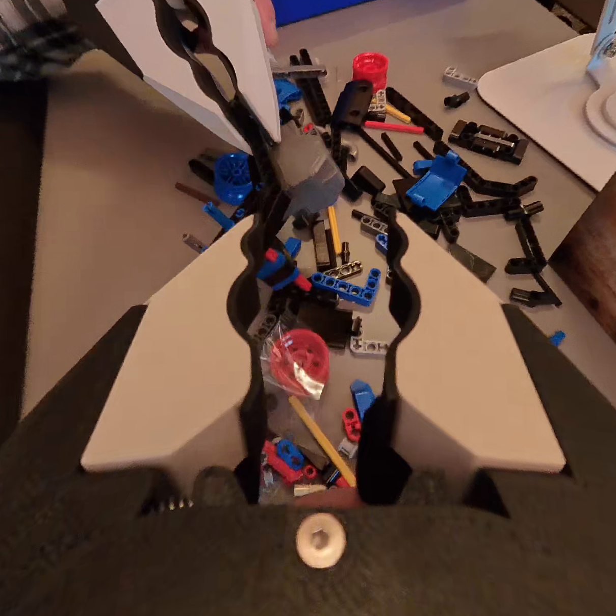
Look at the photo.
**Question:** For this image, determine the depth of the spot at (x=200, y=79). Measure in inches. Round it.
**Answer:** about 7 inches

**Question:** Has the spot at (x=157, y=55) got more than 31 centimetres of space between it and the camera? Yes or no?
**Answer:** no

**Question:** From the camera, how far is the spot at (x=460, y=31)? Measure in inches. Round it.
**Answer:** about 15 inches

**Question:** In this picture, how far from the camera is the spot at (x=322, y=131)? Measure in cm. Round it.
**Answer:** about 31 centimetres

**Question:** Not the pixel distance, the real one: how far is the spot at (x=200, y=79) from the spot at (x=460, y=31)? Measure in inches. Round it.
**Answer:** about 13 inches

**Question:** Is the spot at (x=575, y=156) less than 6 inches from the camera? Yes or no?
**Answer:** no

